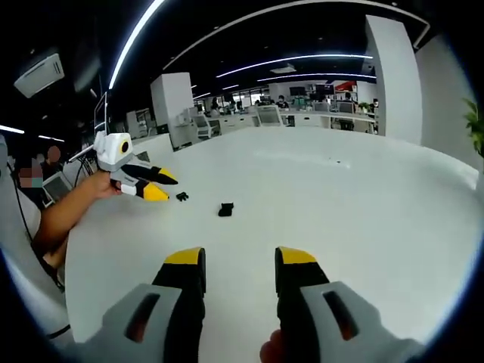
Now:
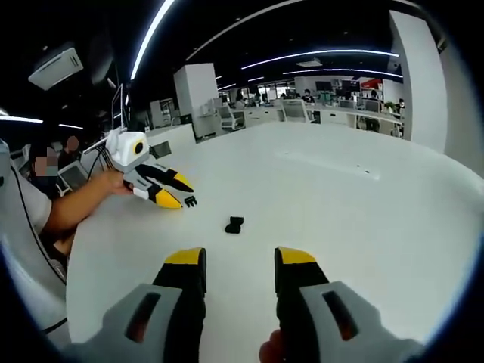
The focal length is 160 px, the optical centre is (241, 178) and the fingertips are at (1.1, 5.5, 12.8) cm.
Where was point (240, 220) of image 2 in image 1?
[231, 205]
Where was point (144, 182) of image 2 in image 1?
[131, 179]
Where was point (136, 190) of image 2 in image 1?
[124, 187]
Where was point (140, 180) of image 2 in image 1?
[127, 177]
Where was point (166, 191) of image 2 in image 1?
[153, 185]
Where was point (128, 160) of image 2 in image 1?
[115, 159]
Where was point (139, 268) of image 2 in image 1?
[133, 269]
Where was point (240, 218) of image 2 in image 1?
[230, 203]
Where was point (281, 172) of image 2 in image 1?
[262, 167]
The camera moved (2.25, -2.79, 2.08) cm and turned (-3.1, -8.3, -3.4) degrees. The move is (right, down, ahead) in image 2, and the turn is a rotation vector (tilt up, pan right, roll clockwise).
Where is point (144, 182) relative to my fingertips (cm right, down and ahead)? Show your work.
In image 1: (131, 179)
Lens distortion: too large to triangulate
Depth: about 26.5 cm
Right of the camera: about -18.6 cm
Down from the camera: about 0.7 cm
Offset = (right, down, depth) - fingertips = (-18.6, 0.7, 26.5) - (1.1, 5.5, 12.8) = (-19.7, -4.8, 13.7) cm
Between the fingers? no
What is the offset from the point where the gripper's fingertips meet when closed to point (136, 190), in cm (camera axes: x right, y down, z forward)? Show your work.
In image 1: (124, 187)
Lens distortion: too large to triangulate
Depth: about 25.6 cm
Right of the camera: about -20.1 cm
Down from the camera: about 2.3 cm
Offset = (right, down, depth) - fingertips = (-20.1, 2.3, 25.6) - (1.1, 5.5, 12.8) = (-21.2, -3.2, 12.8) cm
Between the fingers? no
